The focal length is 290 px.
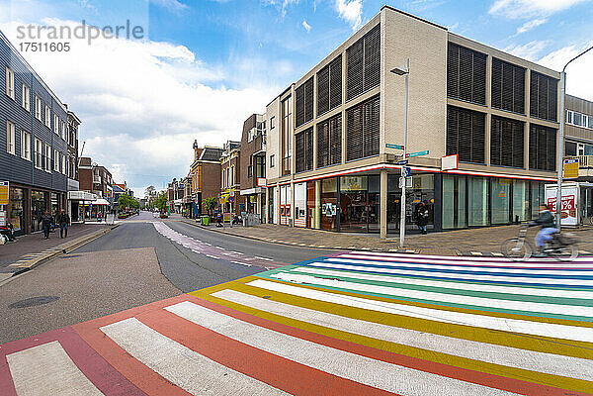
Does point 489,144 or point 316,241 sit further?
point 489,144

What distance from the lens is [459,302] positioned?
224 inches

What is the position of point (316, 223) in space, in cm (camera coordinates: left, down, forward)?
(-169, 211, 2445)

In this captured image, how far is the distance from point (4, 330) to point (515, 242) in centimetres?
1393

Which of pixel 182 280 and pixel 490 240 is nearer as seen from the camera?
pixel 182 280

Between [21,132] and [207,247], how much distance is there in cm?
1786

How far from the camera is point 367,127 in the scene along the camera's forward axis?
747 inches

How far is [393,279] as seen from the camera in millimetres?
7586

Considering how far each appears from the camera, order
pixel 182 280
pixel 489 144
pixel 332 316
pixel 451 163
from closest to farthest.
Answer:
pixel 332 316 < pixel 182 280 < pixel 451 163 < pixel 489 144

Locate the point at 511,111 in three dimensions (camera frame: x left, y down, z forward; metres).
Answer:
(-16.44, -6.61, 22.36)

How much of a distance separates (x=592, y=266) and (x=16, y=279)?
16.9 m

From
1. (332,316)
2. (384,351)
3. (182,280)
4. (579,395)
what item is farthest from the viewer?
(182,280)

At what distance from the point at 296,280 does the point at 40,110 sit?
2922 cm

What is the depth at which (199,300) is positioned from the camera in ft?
20.2

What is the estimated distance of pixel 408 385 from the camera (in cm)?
308

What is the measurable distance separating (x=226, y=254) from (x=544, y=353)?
10633 millimetres

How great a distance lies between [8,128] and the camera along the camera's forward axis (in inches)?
762

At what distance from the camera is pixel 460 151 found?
20.0 metres

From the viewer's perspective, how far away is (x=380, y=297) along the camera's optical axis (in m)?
6.09

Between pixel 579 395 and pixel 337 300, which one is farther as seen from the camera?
pixel 337 300

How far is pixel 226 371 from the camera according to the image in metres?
3.43

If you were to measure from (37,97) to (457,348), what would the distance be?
32725 mm

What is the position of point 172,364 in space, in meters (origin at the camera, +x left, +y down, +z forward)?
(1.53, 2.06, 3.62)
